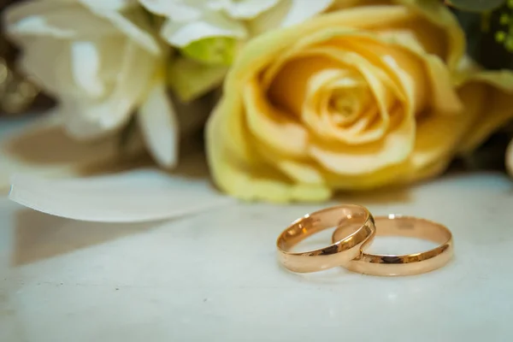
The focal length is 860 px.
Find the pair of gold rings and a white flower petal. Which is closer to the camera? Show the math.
Pair of gold rings: pixel (362, 238), depth ≈ 15.2 cm
White flower petal: pixel (119, 196), depth ≈ 18.8 cm
Comparison: 15.2 < 18.8
Closer: pair of gold rings
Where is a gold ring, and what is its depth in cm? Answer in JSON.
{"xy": [402, 260], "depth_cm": 14.8}
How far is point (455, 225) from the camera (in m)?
0.168
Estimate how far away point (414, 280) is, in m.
0.148
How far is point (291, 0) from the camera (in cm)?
17.9
